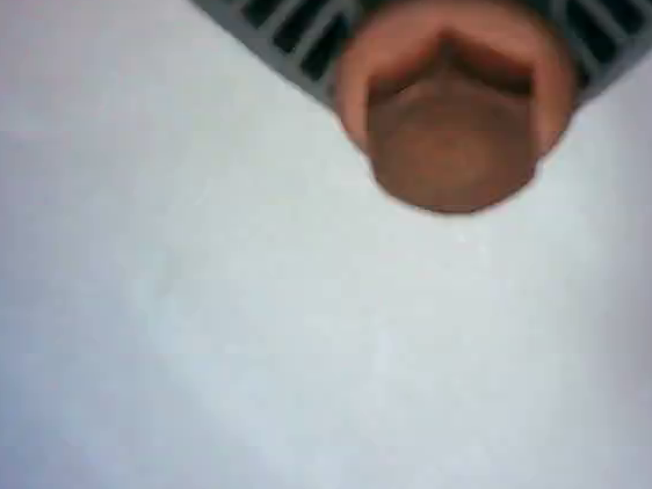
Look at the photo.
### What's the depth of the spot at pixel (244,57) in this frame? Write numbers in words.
sixteen centimetres

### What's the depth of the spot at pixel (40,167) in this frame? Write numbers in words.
seventeen centimetres

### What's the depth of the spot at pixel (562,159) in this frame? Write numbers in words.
eighteen centimetres

